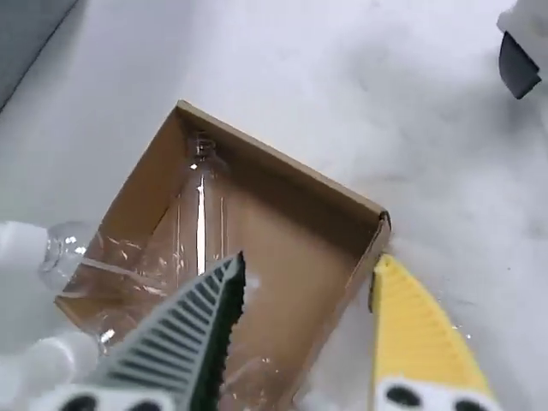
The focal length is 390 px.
The distance between the lens and the box at <282, 163> is 0.244m.
The range from the camera to the spot at <396, 301> is 0.107m.
The spot at <490, 354> sits 0.213m from the camera.
Of the spot at <262, 81> and the spot at <336, 219>, the one nearer the lens is the spot at <336, 219>.
